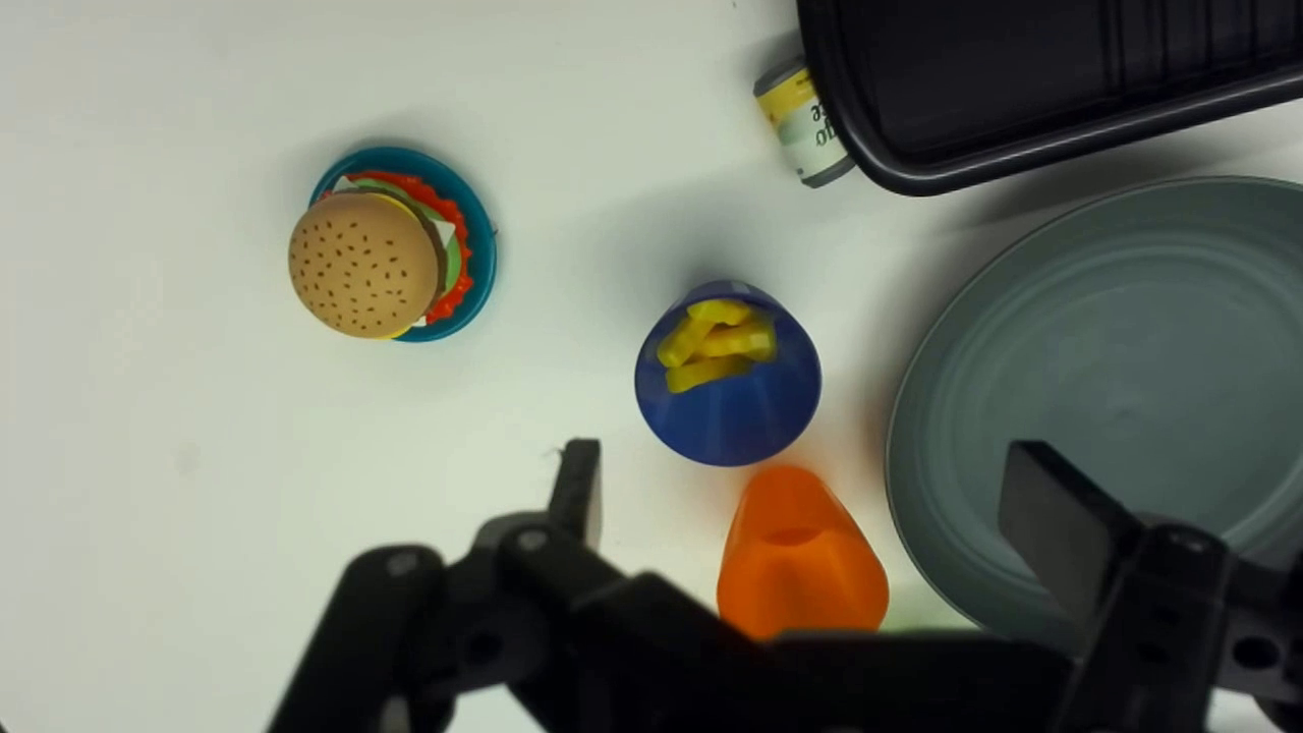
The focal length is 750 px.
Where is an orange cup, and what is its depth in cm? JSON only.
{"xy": [798, 561], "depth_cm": 41.8}
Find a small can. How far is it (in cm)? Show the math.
Position in the image: (805, 122)
Opposite edges: (773, 69), (830, 181)
Apparent span = sqrt((830 - 773)**2 + (181 - 69)**2) = 126 px
Physical span ~ 5.4 cm
Distance = focal length * physical span / apparent span = 750 * 5.4 / 126 = 32.1 cm
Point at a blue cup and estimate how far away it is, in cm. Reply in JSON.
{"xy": [739, 418], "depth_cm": 35.6}
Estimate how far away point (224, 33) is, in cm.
35.7
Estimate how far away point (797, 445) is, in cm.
40.8
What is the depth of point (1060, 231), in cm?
33.2
